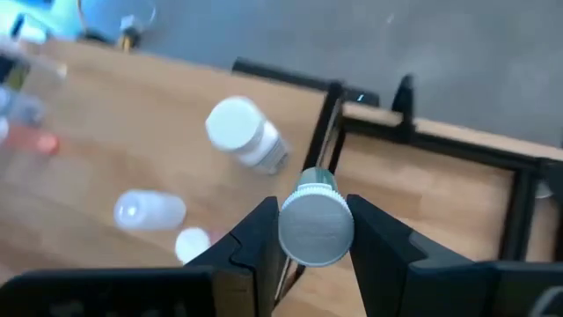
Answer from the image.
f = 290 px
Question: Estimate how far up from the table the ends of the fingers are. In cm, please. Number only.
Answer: 15.2

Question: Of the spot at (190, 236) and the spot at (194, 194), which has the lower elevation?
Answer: spot at (194, 194)

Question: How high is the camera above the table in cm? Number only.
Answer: 26.2

